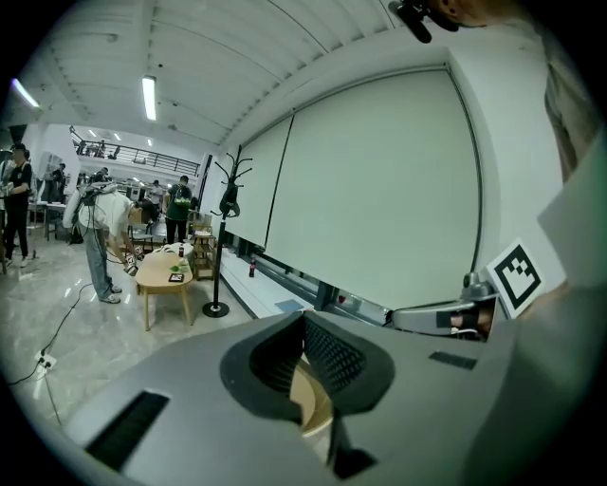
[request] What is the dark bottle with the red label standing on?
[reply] The white window ledge
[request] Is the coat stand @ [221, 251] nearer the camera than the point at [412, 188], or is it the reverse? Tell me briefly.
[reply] The closer one is the point at [412, 188].
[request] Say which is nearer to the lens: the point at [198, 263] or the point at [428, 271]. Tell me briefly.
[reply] The point at [428, 271] is closer.
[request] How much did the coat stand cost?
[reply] Can't tell from the photo
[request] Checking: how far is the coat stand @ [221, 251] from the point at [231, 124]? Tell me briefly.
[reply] Estimated: 8.9 ft.
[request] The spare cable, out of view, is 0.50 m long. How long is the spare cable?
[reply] The spare cable is 0.50 m long.
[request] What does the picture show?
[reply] A fisheye view past a gripper's jaws into a bright indoor space with people, wooden furniture and large windows covered by pale blinds.
